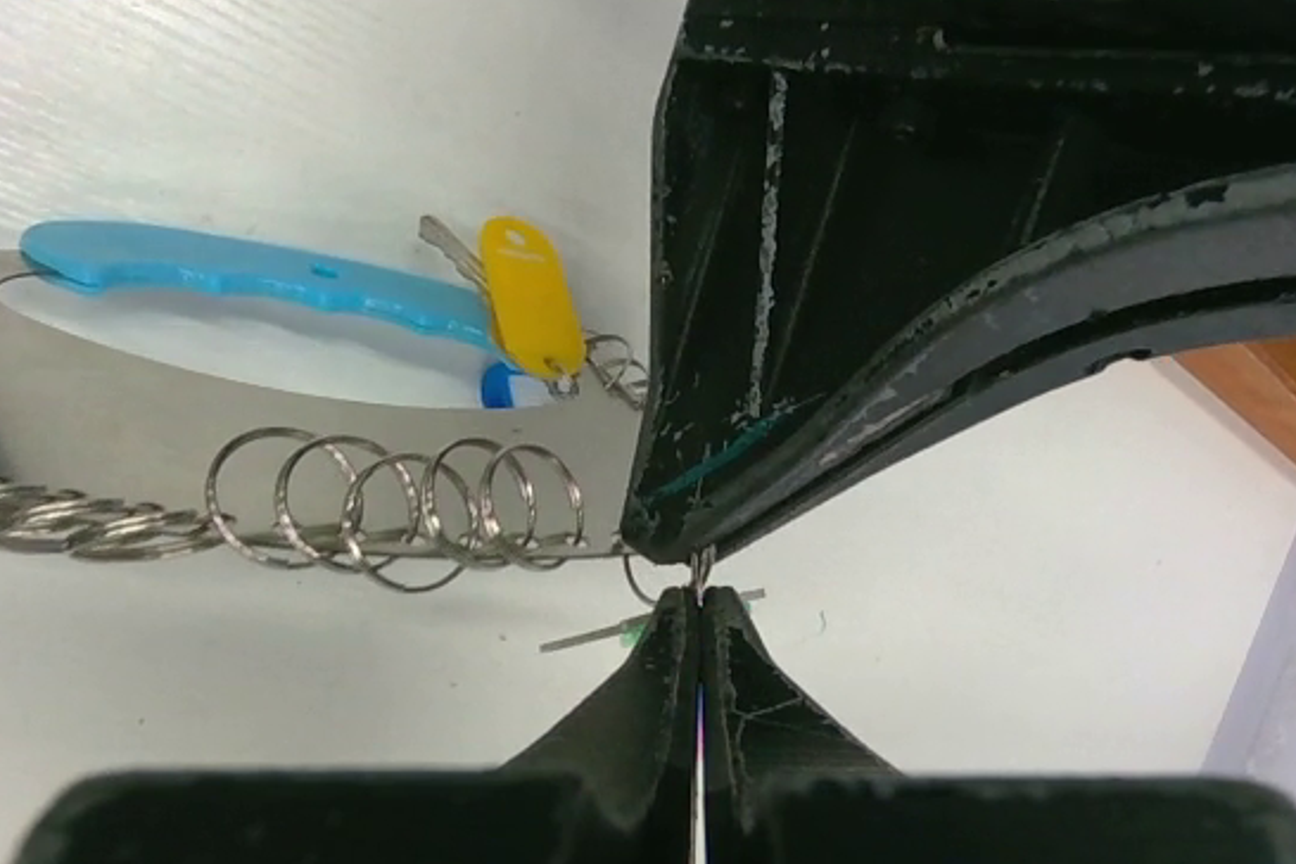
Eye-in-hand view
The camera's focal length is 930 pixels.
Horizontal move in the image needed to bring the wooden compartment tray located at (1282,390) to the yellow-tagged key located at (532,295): left.
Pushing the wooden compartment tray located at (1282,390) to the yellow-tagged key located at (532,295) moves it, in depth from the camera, closer
